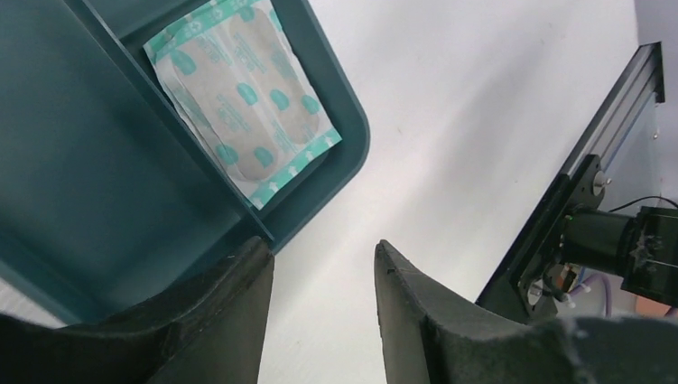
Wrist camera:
Question: Is pixel (142, 53) nearer to the point the photo was taken from than pixel (591, 34)?
(A) No
(B) Yes
Answer: (B) Yes

Question: Is the divided tray at (36, 141) nearer to the point the photo was taken from than pixel (318, 279)?
(A) No
(B) Yes
Answer: (B) Yes

Question: Is pixel (65, 218) nearer to the point the photo was taken from than pixel (255, 211)?
(A) No
(B) Yes
Answer: (B) Yes

Question: Is pixel (355, 163) nearer to the point the photo was taken from than pixel (387, 205)?
(A) Yes
(B) No
Answer: (A) Yes

Question: Compute the norm of the vector from the divided tray at (36, 141) to pixel (65, 218). I need it in meters.
Answer: 0.031 m

Question: What is the distance between pixel (318, 279) and pixel (255, 211), measured point to point?
(A) 0.064 m
(B) 0.037 m
Answer: (A) 0.064 m

